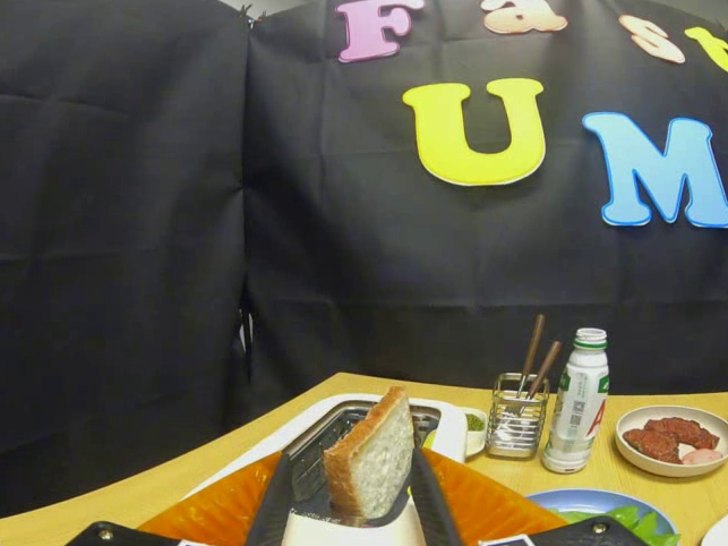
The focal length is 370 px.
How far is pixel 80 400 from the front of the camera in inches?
20.05

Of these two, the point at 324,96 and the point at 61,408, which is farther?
the point at 324,96

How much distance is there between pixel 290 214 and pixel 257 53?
2.040ft

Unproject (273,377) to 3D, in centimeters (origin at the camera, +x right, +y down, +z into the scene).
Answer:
(-23.6, 30.9, 90.7)

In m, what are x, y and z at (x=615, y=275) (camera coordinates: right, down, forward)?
(0.497, -0.008, 0.614)

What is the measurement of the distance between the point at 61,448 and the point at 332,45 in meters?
1.257

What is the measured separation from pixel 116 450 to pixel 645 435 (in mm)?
955

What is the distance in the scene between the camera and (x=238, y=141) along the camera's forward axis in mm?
879

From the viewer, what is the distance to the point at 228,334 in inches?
33.65

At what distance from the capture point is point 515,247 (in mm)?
688

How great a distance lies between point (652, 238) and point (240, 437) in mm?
865

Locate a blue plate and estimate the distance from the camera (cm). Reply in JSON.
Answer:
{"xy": [579, 502], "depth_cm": 26.0}

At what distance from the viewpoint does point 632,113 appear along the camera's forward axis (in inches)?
22.84

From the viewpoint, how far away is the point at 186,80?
2.339 feet

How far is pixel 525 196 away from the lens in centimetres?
68.1

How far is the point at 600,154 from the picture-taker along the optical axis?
2.034 ft

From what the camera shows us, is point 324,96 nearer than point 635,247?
No

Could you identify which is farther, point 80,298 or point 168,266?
point 168,266
